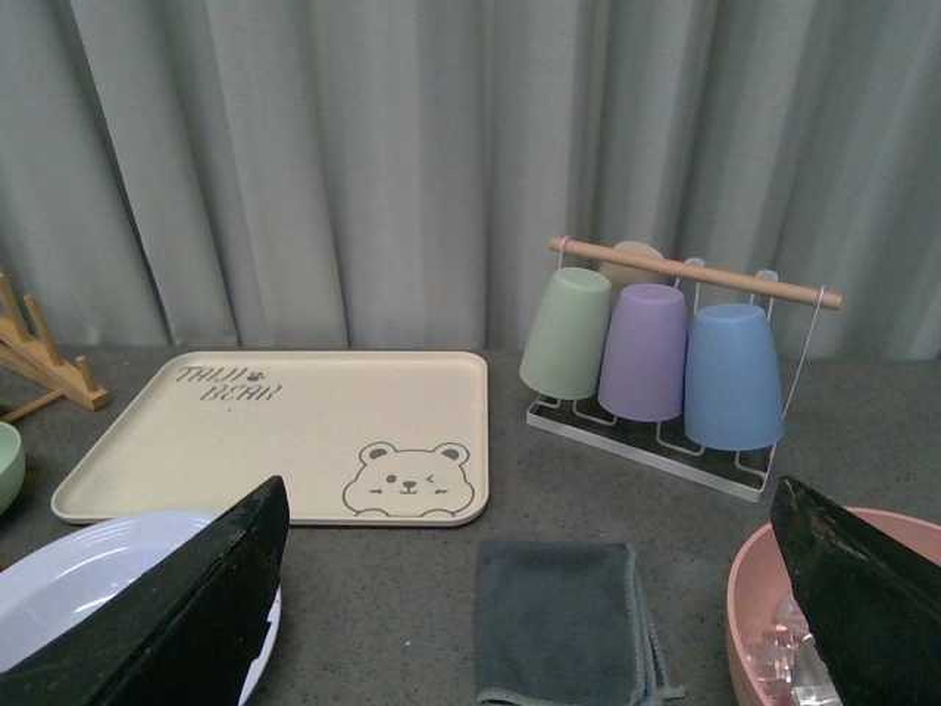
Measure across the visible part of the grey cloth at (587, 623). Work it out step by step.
True size ≈ 12.1 cm
Edges: (475, 623), (652, 623)
Size in pixels = 652 − 475 = 177 px
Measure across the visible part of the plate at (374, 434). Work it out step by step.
True size ≈ 39.0 cm
Edges: (100, 439), (487, 439)
Size in pixels = 487 − 100 = 387 px
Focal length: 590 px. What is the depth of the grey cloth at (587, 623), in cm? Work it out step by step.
Distance from the camera = focal length × true size / size in pixels = 590 × 12.1 / 177 = 40.3 cm
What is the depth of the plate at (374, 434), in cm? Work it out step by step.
Distance from the camera = focal length × true size / size in pixels = 590 × 39.0 / 387 = 59.5 cm
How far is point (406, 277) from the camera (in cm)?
70.1
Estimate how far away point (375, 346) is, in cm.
75.6
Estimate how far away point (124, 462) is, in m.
0.56
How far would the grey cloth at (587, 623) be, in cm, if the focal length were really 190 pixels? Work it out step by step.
Distance from the camera = focal length × true size / size in pixels = 190 × 12.1 / 177 = 13.0 cm
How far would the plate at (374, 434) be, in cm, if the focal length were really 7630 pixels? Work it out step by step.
Distance from the camera = focal length × true size / size in pixels = 7630 × 39.0 / 387 = 768.9 cm
